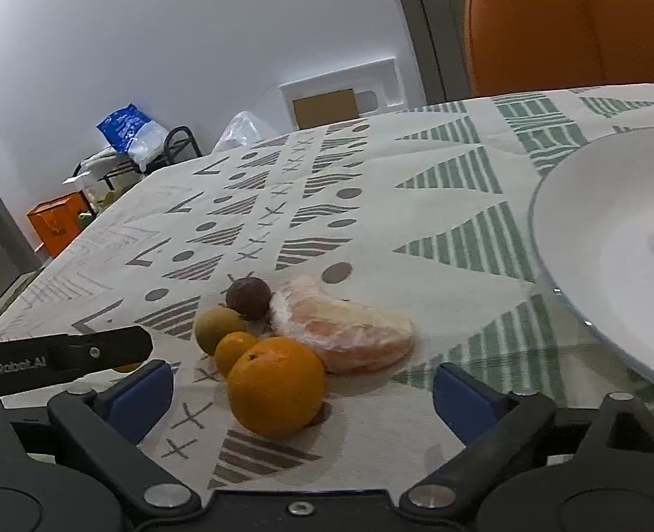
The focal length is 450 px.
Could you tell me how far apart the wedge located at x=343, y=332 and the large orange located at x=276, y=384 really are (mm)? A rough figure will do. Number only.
43
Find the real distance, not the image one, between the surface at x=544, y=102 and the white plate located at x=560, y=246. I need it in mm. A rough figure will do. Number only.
263
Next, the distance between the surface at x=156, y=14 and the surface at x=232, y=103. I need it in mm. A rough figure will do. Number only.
507
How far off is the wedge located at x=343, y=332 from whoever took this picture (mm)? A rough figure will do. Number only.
199
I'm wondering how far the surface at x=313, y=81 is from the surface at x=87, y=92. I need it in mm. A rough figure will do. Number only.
1092
